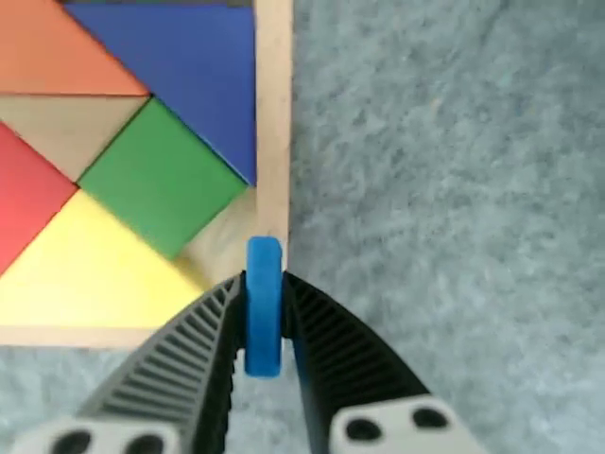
A bar sliding in from the left side of the image would reach which one last, the large blue triangle at <190, 66> or the pale wood-toned triangle at <66, 128>? the large blue triangle
Which side should I shove the green square from, left or right, so it slides out of the frame across the closer side edge? right
Of the orange triangle at <66, 57> or the green square, which one would someone be wrong to call the one on the left in this photo? the green square
If the image were flipped horizontally, which would be further left, the large blue triangle at <190, 66> or the orange triangle at <66, 57>? the large blue triangle
